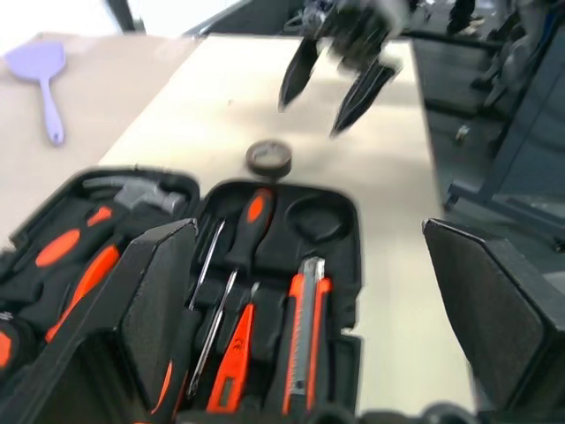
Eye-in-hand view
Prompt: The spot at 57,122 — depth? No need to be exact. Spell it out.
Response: four hundred fifty-three millimetres

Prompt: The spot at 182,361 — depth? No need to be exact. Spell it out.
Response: two hundred twenty-five millimetres

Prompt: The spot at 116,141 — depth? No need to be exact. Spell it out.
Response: four hundred twenty-eight millimetres

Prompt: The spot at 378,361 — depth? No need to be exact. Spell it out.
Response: two hundred thirty-nine millimetres

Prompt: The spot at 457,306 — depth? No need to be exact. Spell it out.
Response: eighty-five millimetres

